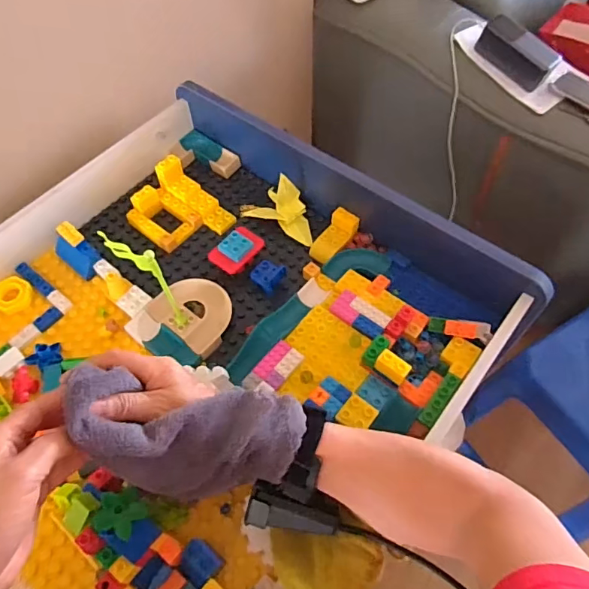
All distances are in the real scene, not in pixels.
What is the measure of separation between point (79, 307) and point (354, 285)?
0.337 metres

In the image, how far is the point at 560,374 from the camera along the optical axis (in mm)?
741

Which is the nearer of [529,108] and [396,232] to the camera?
[396,232]

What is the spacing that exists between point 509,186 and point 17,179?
0.854 m

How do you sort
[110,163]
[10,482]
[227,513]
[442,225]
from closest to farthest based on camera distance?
1. [10,482]
2. [227,513]
3. [442,225]
4. [110,163]

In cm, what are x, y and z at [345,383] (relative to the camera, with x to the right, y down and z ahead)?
(5.3, 9.3, 50.1)

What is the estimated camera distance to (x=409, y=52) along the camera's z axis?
87.4 centimetres

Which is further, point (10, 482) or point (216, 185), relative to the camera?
point (216, 185)

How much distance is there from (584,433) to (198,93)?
0.732 meters

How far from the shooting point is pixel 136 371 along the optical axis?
35.9 centimetres

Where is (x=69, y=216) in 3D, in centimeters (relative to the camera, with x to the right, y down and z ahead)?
(-30.3, -10.5, 64.6)

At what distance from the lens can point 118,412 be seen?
1.116 feet

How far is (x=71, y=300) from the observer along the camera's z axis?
591 millimetres

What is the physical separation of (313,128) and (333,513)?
930 mm

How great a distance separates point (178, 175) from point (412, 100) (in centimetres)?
51.6

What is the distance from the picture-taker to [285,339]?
20.60 inches

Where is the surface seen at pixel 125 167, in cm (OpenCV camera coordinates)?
(-24.0, -18.0, 67.9)

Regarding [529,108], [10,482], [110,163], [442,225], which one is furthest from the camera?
[529,108]

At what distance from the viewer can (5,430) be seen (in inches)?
12.11

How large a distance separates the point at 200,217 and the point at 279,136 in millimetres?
148

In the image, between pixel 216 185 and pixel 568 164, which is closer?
pixel 216 185

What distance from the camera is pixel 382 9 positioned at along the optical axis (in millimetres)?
899

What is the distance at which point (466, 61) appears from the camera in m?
0.841
